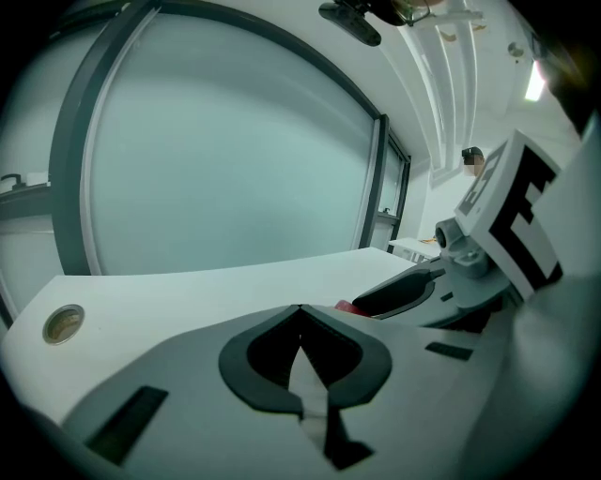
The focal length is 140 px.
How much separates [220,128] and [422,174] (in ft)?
6.700

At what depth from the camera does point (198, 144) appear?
0.381 m

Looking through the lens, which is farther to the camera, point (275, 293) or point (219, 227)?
point (219, 227)

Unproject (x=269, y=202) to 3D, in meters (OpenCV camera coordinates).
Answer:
(-0.135, -0.166, 0.618)

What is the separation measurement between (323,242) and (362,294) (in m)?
0.778

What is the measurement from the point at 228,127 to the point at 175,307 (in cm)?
58.9

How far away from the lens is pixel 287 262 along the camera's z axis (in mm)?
325

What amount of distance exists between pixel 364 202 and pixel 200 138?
1109mm

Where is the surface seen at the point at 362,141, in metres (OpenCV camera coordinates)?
(0.466, -0.728, 0.878)

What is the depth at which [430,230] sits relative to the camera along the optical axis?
1.649 meters

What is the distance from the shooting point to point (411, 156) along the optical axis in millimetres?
1373

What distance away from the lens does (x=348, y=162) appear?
2.806ft

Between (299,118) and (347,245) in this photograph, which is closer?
(299,118)

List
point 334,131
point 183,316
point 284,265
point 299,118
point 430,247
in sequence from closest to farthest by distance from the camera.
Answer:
point 183,316 → point 284,265 → point 299,118 → point 334,131 → point 430,247

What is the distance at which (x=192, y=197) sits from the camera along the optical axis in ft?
1.397

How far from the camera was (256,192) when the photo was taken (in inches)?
22.54

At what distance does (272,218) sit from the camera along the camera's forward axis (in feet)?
2.148

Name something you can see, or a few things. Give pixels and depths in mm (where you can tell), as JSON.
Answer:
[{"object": "round metal grommet", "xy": [63, 323]}, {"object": "meat", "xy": [346, 306], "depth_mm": 141}]
